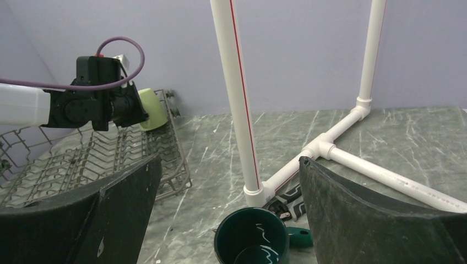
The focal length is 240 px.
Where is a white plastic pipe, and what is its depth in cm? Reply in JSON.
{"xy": [234, 51], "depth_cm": 26.0}
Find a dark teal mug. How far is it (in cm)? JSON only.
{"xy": [251, 242], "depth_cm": 34.3}
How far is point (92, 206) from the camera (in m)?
0.080
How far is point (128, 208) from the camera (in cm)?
10.6
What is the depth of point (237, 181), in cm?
48.0
